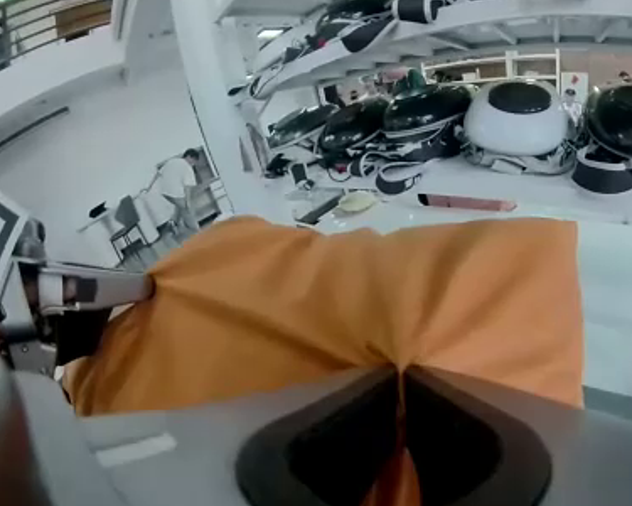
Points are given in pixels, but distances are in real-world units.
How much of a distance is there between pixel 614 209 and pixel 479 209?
91.2 centimetres

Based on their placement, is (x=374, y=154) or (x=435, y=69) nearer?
(x=374, y=154)

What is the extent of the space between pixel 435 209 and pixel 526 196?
0.876m

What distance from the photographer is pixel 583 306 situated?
1.516 ft

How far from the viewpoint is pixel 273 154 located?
1.173 m

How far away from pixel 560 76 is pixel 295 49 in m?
5.105

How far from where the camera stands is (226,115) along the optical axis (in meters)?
1.244

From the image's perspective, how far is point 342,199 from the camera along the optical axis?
161.0cm

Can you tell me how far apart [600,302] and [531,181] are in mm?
462

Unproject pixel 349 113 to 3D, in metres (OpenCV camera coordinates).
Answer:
(0.110, -0.564, 0.957)

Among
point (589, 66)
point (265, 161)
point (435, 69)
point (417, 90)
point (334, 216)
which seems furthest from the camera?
point (435, 69)

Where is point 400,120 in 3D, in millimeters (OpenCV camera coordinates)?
(258, -446, 753)

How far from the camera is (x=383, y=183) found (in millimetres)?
676

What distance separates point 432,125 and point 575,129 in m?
0.449

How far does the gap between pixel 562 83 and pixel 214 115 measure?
5.289 metres

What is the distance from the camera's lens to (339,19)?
1.951ft

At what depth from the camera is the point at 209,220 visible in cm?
434.7

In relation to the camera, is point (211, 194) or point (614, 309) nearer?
point (614, 309)

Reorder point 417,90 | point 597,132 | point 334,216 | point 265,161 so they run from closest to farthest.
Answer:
point 597,132, point 417,90, point 265,161, point 334,216

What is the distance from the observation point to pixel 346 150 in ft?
2.977

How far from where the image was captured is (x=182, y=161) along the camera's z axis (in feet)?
13.675

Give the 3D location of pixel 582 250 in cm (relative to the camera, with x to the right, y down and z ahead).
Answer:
(97.7, -0.2, 60.8)

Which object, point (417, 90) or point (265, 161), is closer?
point (417, 90)
